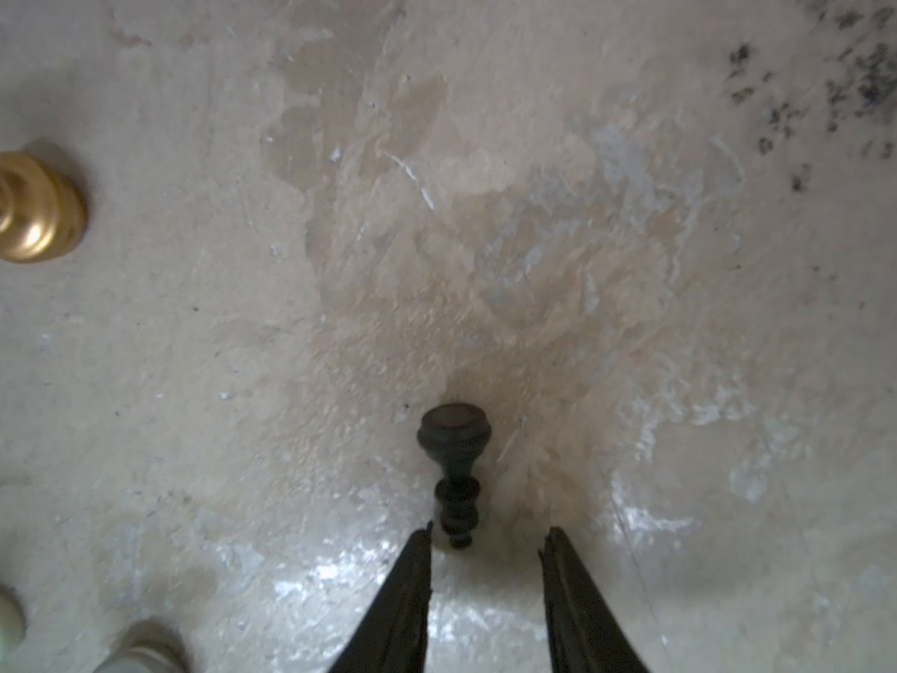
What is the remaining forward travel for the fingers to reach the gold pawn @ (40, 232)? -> ~3.0 cm.
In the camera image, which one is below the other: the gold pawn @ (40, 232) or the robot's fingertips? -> The robot's fingertips.
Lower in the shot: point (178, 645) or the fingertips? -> Point (178, 645).
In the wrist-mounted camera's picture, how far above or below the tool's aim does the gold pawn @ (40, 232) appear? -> 6.8 cm up.
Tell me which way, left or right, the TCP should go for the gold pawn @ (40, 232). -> Left.
